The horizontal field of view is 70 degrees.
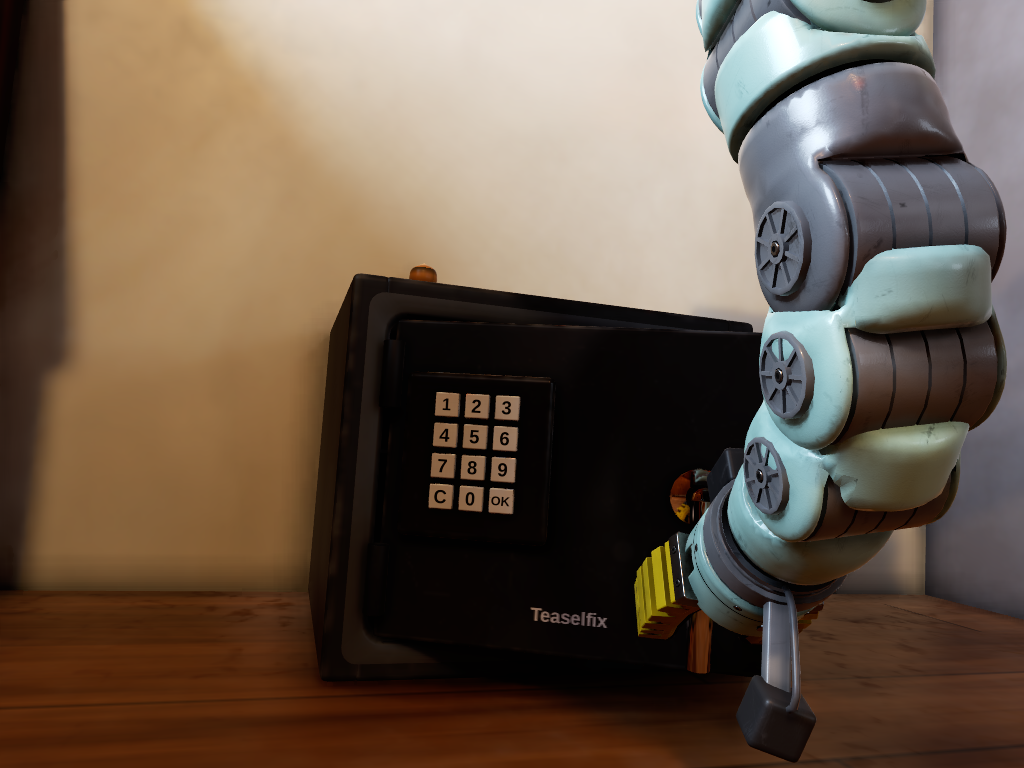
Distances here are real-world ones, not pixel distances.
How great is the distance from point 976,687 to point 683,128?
0.73 metres

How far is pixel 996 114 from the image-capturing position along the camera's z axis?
102.7 cm

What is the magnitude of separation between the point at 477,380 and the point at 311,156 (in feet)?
1.53

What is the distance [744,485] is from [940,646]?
0.59m

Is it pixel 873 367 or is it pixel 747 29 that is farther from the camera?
pixel 747 29

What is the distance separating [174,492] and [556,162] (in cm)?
60.3

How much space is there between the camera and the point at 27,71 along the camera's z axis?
77.1 centimetres

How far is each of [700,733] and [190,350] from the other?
0.63 metres

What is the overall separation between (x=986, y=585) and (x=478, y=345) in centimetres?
84.7

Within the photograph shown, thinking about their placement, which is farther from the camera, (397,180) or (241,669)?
(397,180)

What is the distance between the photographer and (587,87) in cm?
96.3

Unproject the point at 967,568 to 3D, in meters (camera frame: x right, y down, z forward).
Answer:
(0.629, 0.255, 1.009)

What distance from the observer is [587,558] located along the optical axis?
20.32 inches

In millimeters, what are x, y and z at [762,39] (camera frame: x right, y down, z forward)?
(95, -130, 276)

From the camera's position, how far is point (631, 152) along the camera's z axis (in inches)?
38.43

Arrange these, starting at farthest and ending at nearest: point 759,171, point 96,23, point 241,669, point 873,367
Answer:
point 96,23 → point 241,669 → point 759,171 → point 873,367

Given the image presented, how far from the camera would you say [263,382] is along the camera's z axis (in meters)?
0.82

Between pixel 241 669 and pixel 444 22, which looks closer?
pixel 241 669

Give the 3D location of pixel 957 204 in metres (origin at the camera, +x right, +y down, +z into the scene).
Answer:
(0.151, -0.061, 0.249)

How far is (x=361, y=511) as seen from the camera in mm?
535

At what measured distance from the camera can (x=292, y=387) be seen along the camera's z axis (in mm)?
830

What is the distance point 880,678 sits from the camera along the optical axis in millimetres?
622

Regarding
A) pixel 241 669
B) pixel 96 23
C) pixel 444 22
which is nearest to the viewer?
pixel 241 669
